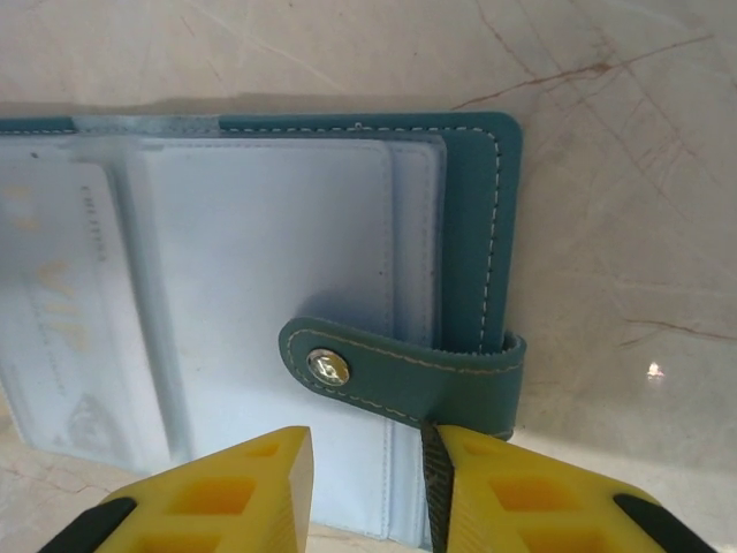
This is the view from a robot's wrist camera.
<question>What's the camera depth reading for the snap strap located at (x=403, y=375)?</question>
<answer>~0.09 metres</answer>
<question>What's the distance from my viewpoint to point (x=337, y=59)?</question>
<answer>~0.08 metres</answer>
<question>what's the real distance point (x=249, y=100) to the snap strap located at (x=403, y=375)</question>
<answer>~0.06 metres</answer>
<question>For my depth test, please say which of point (x=656, y=387) and point (x=302, y=422) is the farther object.</question>
<answer>point (x=302, y=422)</answer>
<question>Find the distance between point (x=325, y=243) and the camera.</question>
<answer>~0.09 metres</answer>
<question>What's the depth to point (x=249, y=100)?</question>
<answer>~0.09 metres</answer>
<question>Estimate the camera's range to point (x=80, y=76).</question>
<answer>~0.10 metres</answer>
